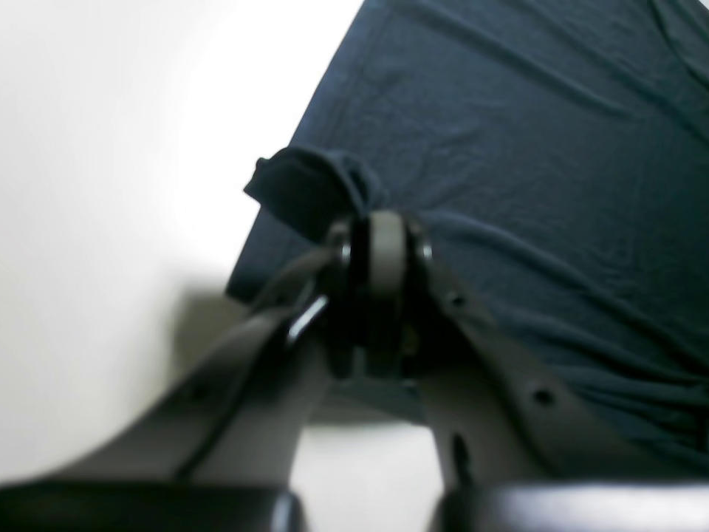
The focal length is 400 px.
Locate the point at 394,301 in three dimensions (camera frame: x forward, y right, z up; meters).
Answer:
(0.099, 0.010, -0.009)

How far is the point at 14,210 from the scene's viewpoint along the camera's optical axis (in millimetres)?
172

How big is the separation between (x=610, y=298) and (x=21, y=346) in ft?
1.159

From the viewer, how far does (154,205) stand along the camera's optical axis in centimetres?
19.2

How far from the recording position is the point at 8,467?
15.2cm

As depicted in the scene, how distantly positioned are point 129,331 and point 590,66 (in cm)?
40.9

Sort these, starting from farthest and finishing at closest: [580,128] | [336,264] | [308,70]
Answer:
[580,128] → [308,70] → [336,264]

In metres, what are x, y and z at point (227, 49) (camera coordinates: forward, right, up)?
(0.224, -0.069, 0.119)

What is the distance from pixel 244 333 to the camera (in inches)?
3.04

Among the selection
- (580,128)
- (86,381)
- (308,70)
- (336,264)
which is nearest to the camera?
(336,264)

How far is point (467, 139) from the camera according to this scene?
10.88 inches

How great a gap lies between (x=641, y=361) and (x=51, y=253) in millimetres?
378

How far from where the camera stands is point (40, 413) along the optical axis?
0.523 feet

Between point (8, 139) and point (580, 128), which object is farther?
point (580, 128)

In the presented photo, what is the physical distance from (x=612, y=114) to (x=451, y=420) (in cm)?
38.3

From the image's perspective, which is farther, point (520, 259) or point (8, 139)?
point (520, 259)

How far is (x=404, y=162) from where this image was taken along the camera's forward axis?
0.251m

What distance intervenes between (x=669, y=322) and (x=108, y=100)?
0.426 m

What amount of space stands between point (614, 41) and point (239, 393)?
46.9cm

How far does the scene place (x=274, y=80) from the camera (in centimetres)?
23.0

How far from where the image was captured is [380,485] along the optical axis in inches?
7.97

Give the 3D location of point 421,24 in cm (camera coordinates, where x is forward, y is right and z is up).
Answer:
(28.1, 4.7, 17.0)

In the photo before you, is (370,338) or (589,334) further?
(589,334)
